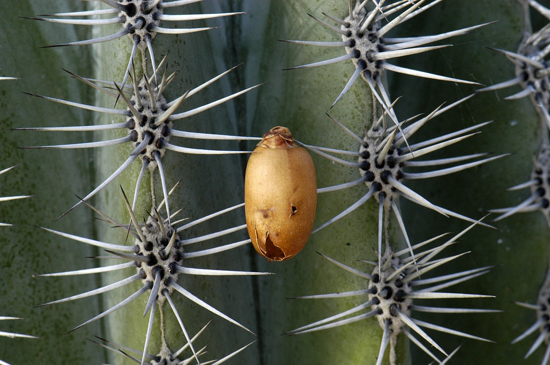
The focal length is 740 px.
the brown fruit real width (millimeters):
24
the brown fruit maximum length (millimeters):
45
